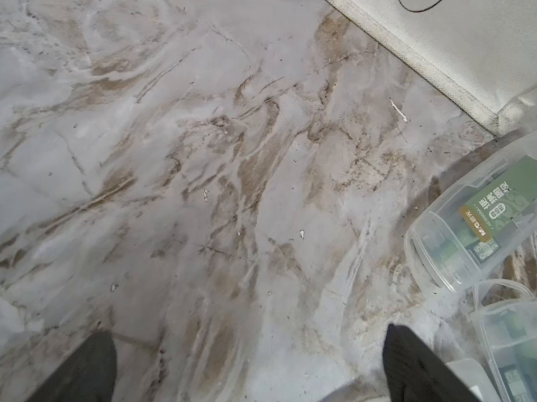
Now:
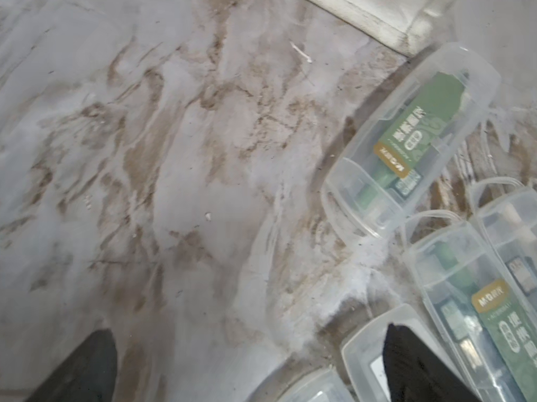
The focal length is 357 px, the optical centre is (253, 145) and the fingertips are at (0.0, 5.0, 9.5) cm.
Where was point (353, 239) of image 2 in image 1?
[429, 287]
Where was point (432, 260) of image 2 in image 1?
[500, 325]
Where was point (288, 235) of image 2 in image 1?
[368, 268]
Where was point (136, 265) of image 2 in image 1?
[237, 259]
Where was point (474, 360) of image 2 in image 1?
out of view
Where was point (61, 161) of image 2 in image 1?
[189, 157]
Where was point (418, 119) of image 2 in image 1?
[503, 193]
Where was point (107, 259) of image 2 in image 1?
[214, 248]
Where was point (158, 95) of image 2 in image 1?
[274, 121]
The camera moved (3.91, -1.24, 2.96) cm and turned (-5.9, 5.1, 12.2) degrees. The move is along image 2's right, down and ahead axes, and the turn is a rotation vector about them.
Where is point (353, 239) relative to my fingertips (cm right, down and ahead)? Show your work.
Same point in image 1: (429, 287)
Lens distortion: small
Without the rotation = (429, 287) rotated by (5.9, -5.1, -12.2) degrees = (407, 208)
Parallax in x = 407 - 353 = 54 px
Pixels from centre = 407 - 253 = 154 px
Depth = (focal length * move right - pixels from centre * move ahead) / parallax = (357 * 3.91 - 154 * 2.96) / 54 = (1395.87 - 455.84) / 54 = 940.03 / 54 = 17.4 cm
Right of the camera ~ 4.9 cm
Down from the camera ~ 4.3 cm
From the fingertips = (right, down, depth) - fingertips = (4.9, 4.3, 17.4) - (0.0, 5.0, 9.5) = (4.9, -0.7, 7.9) cm
Is that point where the fingertips would close? no
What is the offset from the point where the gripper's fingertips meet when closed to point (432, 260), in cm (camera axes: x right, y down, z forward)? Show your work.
Same point in image 1: (500, 325)
Lens distortion: small
Without the rotation = (500, 325) rotated by (5.9, -5.1, -12.2) degrees = (473, 226)
Parallax in x = 473 - 432 = 41 px
Pixels from centre = 473 - 253 = 220 px
Depth = (focal length * move right - pixels from centre * move ahead) / parallax = (357 * 3.91 - 220 * 2.96) / 41 = (1395.87 - 651.2) / 41 = 744.67 / 41 = 18.2 cm
Right of the camera ~ 9.1 cm
Down from the camera ~ 5.5 cm
From the fingertips = (right, down, depth) - fingertips = (9.1, 5.5, 18.2) - (0.0, 5.0, 9.5) = (9.1, 0.5, 8.7) cm
Is that point where the fingertips would close? no
